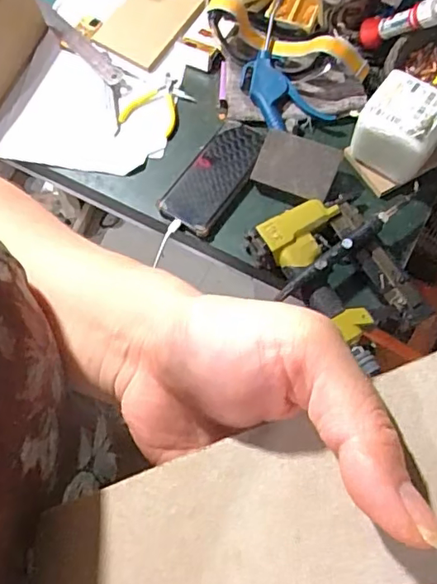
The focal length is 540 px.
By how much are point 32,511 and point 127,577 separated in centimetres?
3.9

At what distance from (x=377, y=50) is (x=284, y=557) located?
0.732 meters

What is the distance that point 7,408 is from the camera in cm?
17.5

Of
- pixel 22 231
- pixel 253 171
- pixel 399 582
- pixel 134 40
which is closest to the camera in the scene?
pixel 399 582

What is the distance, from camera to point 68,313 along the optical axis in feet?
0.764

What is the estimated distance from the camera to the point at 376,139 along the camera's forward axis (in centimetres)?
63.6

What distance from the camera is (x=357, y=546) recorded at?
149 millimetres

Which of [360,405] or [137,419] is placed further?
[137,419]

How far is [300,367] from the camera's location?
15.2 centimetres

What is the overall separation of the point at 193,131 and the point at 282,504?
655mm

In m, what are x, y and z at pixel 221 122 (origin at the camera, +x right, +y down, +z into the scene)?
(0.005, -0.232, 0.741)

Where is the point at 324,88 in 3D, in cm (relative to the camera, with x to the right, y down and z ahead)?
(14.5, -27.9, 74.2)

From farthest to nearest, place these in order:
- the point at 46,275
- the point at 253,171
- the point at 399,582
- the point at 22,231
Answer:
the point at 253,171 > the point at 22,231 > the point at 46,275 > the point at 399,582

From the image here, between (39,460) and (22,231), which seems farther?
(22,231)

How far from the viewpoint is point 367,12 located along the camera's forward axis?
2.365 feet

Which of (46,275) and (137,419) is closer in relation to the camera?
(137,419)

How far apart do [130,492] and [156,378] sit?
40 mm

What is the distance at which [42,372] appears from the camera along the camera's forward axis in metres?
0.194

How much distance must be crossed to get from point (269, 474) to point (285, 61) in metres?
0.681

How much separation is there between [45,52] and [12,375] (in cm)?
78.8

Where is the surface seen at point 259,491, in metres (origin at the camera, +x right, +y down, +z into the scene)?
(0.013, 0.061, 0.167)

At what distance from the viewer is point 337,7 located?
710 mm

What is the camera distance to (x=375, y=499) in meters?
0.134
